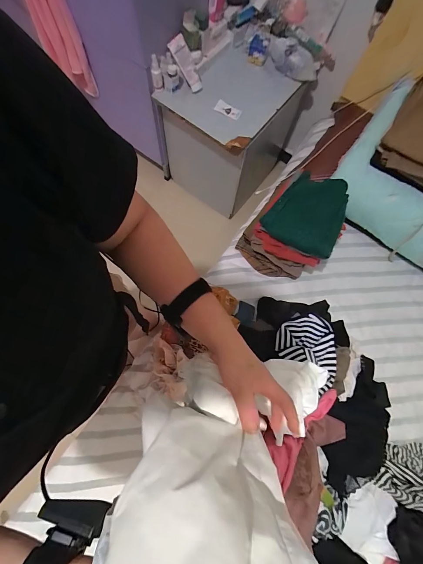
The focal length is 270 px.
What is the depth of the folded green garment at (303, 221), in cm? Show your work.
Edge pixels: (340, 179), (306, 255)
Real span ≈ 23.3 cm
Apparent span = √((340 - 306)² + (255 - 179)²) = 83 px
Distance from the camera = focal length × real span / apparent span = 270 × 23.3 / 83 = 75.8 cm
